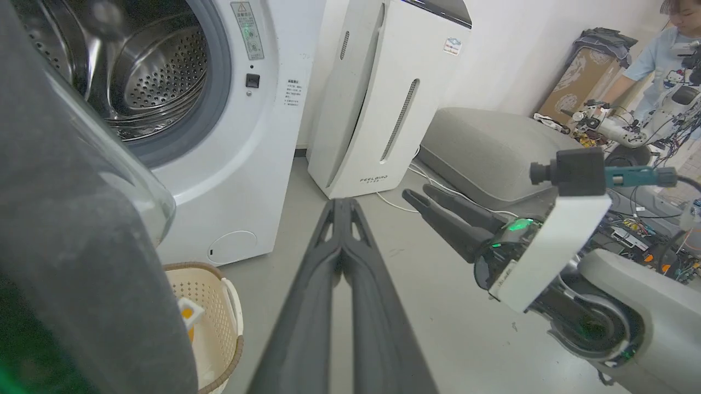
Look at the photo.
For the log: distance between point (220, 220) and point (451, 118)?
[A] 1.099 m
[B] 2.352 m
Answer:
A
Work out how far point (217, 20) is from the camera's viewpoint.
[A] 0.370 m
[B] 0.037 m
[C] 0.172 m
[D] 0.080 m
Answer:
A
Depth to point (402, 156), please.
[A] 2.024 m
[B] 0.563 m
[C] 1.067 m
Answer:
C
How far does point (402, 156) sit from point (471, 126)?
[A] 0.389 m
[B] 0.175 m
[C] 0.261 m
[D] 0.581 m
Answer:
A
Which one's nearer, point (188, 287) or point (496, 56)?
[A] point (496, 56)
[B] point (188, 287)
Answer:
B
